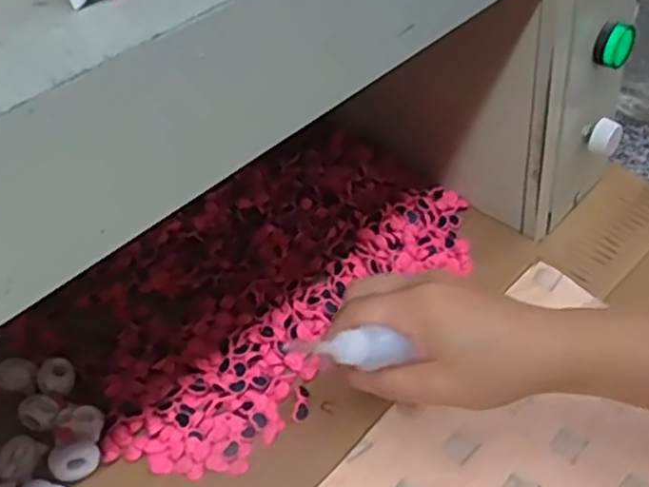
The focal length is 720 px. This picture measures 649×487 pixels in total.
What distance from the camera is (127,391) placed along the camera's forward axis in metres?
0.45

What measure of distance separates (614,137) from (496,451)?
0.23 m

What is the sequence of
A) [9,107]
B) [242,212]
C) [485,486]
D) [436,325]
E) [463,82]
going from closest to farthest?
[9,107] < [436,325] < [485,486] < [463,82] < [242,212]

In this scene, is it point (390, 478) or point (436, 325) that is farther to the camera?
point (390, 478)

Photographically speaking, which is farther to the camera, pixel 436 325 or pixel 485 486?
pixel 485 486

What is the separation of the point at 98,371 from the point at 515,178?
29.7 cm

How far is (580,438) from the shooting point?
39.9 cm

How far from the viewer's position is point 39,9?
24.1cm

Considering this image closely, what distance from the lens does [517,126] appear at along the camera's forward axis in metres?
0.46

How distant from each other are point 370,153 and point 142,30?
0.34 m

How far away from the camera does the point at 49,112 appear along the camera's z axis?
0.21m

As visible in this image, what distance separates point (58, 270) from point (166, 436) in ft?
0.70

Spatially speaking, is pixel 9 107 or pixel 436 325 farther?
pixel 436 325

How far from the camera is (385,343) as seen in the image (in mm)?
354

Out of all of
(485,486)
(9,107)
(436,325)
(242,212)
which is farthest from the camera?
(242,212)

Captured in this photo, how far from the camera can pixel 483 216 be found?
520mm

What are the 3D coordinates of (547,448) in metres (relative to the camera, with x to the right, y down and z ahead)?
(0.129, 0.118, 0.400)

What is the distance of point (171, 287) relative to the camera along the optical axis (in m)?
0.50

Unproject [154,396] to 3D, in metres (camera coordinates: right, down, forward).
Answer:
(-0.100, 0.091, 0.441)

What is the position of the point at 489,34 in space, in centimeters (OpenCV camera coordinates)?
(10.0, -12.5, 42.6)

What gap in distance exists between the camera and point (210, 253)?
1.671 ft

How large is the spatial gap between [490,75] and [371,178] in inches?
4.86

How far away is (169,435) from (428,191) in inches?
9.92
